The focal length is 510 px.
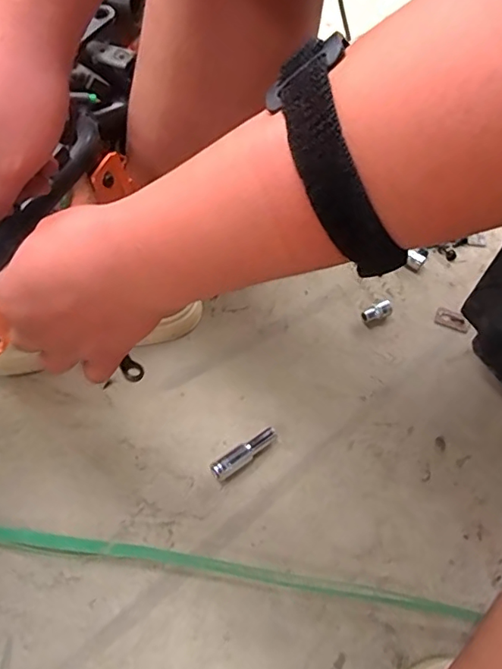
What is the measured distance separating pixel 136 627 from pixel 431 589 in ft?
0.894

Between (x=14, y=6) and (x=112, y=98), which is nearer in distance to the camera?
(x=14, y=6)

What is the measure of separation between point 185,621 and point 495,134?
1.505ft

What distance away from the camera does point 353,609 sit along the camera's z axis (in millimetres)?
471

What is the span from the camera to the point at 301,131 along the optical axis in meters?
0.181

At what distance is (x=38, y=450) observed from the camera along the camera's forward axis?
0.546 meters

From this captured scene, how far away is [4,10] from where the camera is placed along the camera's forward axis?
0.258 meters

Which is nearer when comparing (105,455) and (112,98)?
(112,98)

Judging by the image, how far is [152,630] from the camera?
45.0 cm

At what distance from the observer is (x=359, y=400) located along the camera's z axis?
600 millimetres

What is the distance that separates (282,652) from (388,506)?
0.172 metres

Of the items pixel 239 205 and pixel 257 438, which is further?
pixel 257 438

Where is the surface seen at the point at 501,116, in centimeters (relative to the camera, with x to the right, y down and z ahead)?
(7.0, -6.1, 14.3)

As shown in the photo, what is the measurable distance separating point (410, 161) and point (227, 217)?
0.073 meters

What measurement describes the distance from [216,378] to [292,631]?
27.5 centimetres

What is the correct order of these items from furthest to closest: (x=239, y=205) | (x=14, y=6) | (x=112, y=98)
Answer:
(x=112, y=98) > (x=14, y=6) > (x=239, y=205)

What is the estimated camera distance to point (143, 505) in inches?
20.30

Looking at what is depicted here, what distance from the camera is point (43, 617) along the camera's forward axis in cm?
45.5

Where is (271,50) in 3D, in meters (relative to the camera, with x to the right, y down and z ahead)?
(0.015, -0.207, 0.371)

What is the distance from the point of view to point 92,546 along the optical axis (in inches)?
18.58

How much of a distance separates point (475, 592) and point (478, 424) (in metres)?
0.185

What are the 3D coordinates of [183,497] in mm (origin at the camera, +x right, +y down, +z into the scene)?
(-69, 168, 523)

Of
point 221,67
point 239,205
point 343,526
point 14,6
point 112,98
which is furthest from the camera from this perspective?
point 343,526
